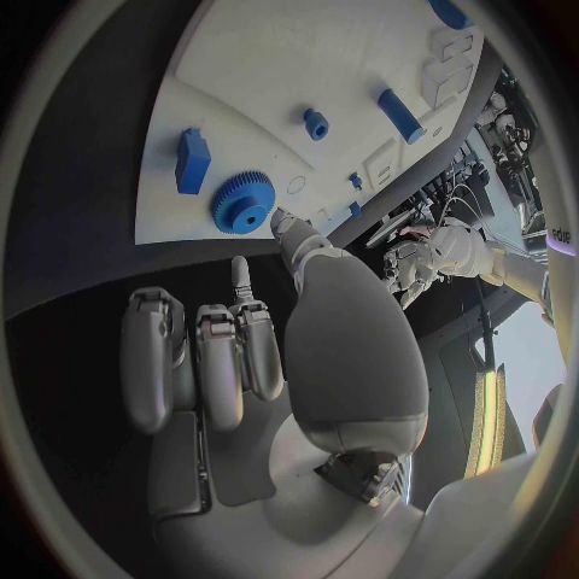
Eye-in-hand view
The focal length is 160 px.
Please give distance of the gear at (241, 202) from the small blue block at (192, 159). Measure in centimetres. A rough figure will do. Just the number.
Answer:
6
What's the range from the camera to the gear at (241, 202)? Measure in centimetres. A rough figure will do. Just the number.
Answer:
12
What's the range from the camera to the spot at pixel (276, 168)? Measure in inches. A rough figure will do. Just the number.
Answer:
5
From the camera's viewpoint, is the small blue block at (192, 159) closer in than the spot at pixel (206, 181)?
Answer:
yes
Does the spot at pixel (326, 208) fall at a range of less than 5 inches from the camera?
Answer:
no
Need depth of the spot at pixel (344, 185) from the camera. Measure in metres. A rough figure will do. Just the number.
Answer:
0.21
